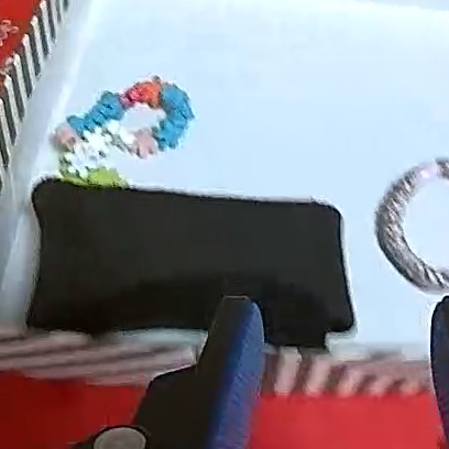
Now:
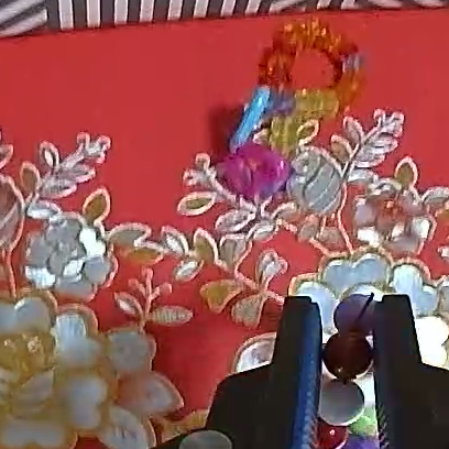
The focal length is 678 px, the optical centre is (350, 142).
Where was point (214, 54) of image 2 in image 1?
[385, 441]
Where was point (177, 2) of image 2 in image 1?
[350, 388]
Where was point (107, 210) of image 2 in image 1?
out of view
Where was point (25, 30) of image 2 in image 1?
hidden
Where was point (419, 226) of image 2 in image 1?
out of view
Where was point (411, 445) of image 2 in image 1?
on the gripper
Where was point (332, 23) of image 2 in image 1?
out of view
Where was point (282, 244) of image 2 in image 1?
out of view
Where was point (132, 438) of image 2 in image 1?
out of view
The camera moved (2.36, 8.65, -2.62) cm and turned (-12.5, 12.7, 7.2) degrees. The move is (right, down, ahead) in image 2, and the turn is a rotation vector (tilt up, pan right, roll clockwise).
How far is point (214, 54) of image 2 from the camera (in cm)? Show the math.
In image 1: (385, 441)
Lens distortion: too large to triangulate
Depth by eye ≈ 25.2 cm
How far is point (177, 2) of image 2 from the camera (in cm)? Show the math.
In image 1: (350, 388)
Lens distortion: too large to triangulate
Depth by eye ≈ 24.4 cm
